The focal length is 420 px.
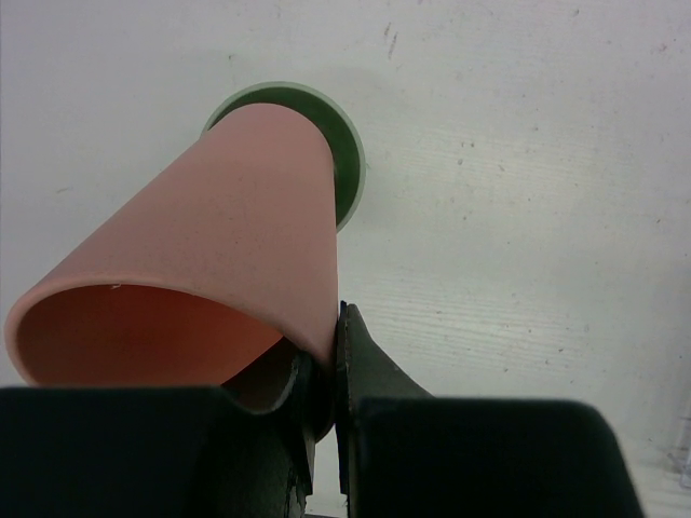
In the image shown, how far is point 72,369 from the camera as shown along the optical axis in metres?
0.115

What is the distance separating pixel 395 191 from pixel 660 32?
0.779ft

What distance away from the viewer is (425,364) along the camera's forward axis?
36.5 cm

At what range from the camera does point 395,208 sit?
0.343 metres

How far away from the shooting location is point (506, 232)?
1.139ft

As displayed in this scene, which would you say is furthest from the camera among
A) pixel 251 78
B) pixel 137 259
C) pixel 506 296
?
pixel 506 296

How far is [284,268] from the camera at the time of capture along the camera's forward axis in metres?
0.100

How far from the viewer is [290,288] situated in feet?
0.318

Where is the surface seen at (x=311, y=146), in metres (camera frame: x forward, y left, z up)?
(0.173, 0.017, 0.048)

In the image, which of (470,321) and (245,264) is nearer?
(245,264)

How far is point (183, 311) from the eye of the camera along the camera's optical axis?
0.148m

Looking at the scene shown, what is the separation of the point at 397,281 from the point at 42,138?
30.8 cm

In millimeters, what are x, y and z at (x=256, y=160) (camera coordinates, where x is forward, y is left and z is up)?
(136, 31, 33)

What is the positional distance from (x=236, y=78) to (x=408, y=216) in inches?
6.82

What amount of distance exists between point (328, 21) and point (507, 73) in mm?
145

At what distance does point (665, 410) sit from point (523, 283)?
18.1cm

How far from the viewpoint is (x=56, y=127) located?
330mm

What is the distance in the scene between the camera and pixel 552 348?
0.364 m

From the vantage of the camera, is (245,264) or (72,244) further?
(72,244)

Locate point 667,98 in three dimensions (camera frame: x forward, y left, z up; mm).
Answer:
(331, -251, 130)

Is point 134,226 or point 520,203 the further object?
point 520,203

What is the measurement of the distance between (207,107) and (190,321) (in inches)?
9.34

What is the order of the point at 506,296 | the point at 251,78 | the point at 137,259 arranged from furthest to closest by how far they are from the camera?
the point at 506,296, the point at 251,78, the point at 137,259
